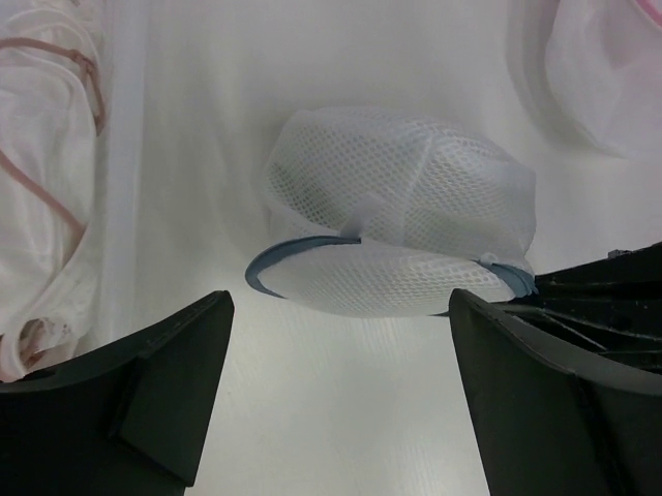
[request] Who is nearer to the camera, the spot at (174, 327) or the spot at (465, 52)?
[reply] the spot at (174, 327)
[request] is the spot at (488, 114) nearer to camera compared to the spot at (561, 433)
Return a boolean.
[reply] false
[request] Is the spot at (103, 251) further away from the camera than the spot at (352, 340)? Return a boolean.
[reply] false
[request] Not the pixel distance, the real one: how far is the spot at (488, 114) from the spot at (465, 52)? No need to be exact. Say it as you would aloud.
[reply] six centimetres
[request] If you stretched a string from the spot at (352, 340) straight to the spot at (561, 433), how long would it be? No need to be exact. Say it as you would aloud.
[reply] twenty-eight centimetres
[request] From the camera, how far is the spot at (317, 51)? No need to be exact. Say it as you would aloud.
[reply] thirty-two centimetres
